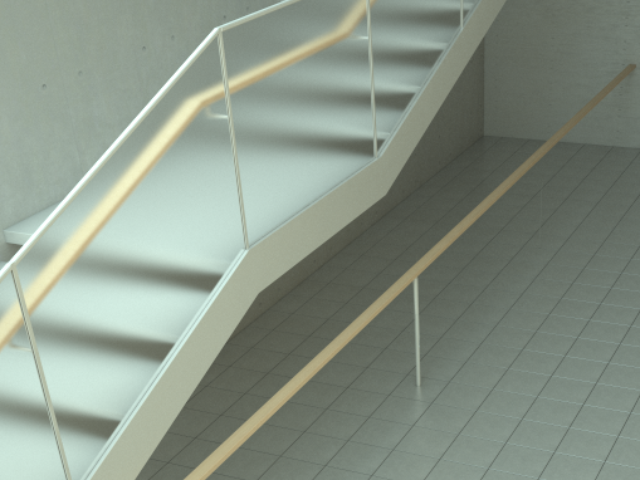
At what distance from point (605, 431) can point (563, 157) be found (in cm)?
575

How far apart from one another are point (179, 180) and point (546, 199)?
655 centimetres

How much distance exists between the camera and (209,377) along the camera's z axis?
784 cm

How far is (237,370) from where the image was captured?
7.92 metres

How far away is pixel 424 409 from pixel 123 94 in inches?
107

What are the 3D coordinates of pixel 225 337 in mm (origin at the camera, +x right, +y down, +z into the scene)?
(-466, 477, 5373)

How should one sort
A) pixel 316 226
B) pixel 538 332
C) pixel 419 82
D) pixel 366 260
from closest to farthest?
pixel 316 226
pixel 419 82
pixel 538 332
pixel 366 260

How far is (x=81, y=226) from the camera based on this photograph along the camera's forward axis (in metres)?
4.41

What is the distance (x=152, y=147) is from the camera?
189 inches

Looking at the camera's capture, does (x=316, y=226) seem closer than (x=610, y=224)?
Yes

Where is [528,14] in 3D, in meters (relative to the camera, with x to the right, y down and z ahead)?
(2.24, -2.31, 12.32)

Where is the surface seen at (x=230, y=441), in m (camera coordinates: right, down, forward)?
(-0.45, 0.99, 5.31)

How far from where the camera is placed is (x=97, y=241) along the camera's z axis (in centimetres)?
450

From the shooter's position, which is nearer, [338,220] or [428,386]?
[338,220]

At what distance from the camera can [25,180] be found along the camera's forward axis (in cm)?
637

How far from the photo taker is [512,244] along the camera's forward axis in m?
9.83

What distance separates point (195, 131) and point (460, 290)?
4.34 m

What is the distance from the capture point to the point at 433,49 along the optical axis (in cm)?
737

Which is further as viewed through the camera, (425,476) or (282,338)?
(282,338)

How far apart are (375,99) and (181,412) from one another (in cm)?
244

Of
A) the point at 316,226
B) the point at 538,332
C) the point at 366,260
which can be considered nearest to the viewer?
the point at 316,226

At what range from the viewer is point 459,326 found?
8344 mm

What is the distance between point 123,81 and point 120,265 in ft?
8.83
